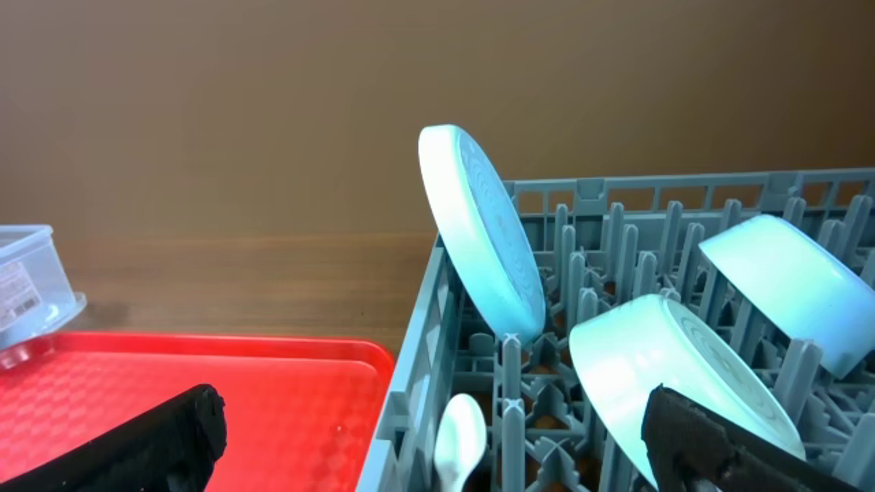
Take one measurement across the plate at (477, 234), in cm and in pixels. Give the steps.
Real span: about 15.3 cm
Opposite edges: (440, 126), (526, 342)
Span in pixels = sqrt((526 - 440)^2 + (342 - 126)^2) = 232 px
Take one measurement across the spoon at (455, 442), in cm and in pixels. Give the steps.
Real span: about 3.0 cm
Opposite edges: (436, 439), (486, 448)
Span in pixels = sqrt((486 - 436)^2 + (448 - 439)^2) = 51 px
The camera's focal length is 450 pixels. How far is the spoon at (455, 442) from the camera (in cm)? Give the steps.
Distance = focal length * real span / span in pixels = 450 * 3.0 / 51 = 26.5 cm
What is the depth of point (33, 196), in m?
0.71
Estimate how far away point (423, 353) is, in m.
0.26
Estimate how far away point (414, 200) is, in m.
0.61
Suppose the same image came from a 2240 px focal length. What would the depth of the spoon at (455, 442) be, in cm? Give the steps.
Distance = focal length * real span / span in pixels = 2240 * 3.0 / 51 = 131.8 cm
